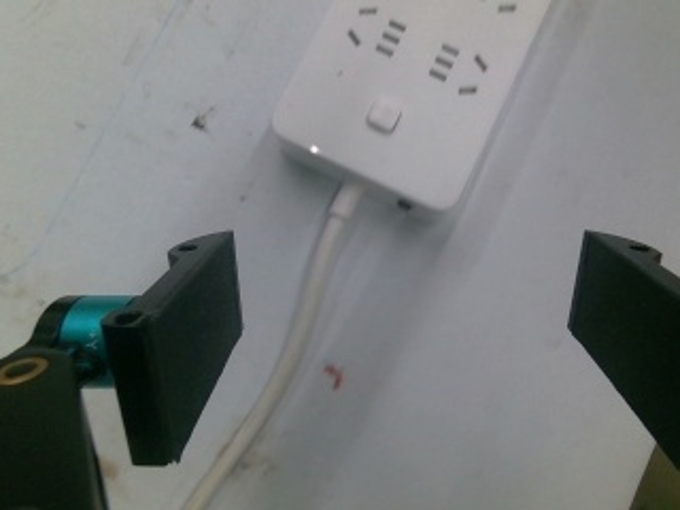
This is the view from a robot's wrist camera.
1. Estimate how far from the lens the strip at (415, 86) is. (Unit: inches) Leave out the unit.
7.6
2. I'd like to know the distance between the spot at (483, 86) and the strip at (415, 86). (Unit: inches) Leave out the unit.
1.1
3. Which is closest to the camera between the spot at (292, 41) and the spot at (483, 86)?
spot at (483, 86)
